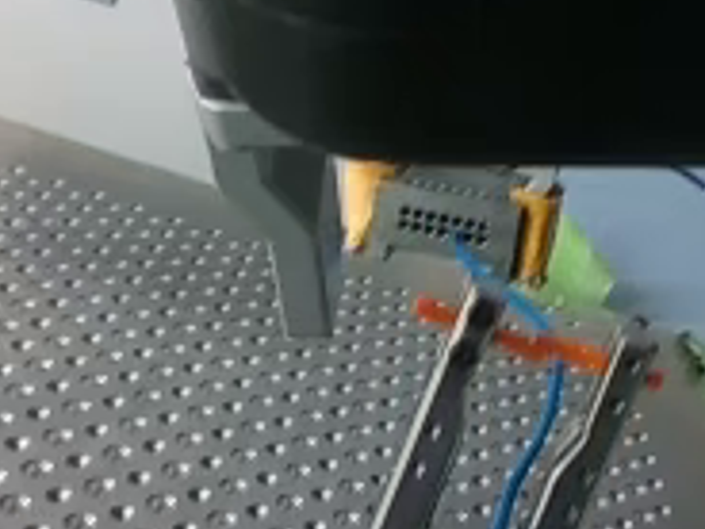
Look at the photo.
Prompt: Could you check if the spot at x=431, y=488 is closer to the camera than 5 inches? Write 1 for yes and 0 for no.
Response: 0

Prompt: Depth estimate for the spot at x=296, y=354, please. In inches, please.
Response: 19.8 inches

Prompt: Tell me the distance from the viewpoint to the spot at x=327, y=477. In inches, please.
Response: 16.6 inches

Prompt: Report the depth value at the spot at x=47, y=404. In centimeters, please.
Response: 41.4 centimeters

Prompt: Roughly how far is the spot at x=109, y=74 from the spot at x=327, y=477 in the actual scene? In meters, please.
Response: 0.773 meters

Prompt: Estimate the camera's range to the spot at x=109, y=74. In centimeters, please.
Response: 111.9 centimeters

